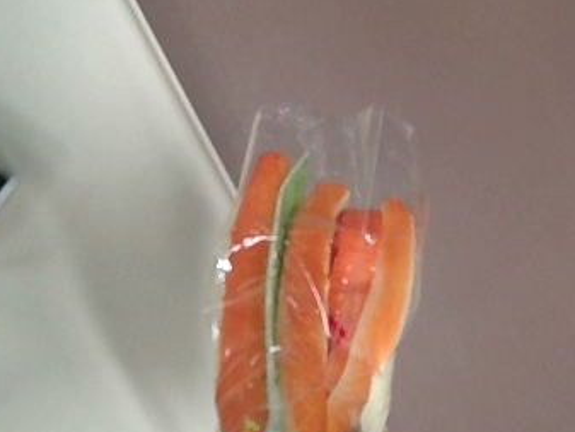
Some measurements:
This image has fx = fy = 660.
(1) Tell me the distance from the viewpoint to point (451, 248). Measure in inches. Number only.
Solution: 16.1
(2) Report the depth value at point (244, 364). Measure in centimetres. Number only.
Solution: 13.3
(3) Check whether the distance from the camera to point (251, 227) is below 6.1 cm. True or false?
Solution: False.
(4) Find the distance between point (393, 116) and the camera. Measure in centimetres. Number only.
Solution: 40.1
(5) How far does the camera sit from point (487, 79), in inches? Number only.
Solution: 16.1
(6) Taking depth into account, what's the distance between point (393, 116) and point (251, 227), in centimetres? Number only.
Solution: 27.3
